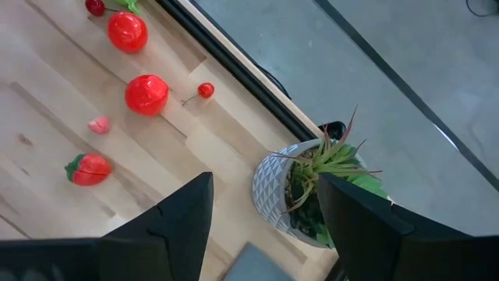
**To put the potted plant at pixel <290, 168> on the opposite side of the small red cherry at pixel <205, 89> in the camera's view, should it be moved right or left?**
Left.

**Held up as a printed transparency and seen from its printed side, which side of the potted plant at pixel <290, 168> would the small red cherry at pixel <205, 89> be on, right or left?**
Left.

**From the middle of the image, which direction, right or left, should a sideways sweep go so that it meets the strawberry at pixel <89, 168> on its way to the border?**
Left.

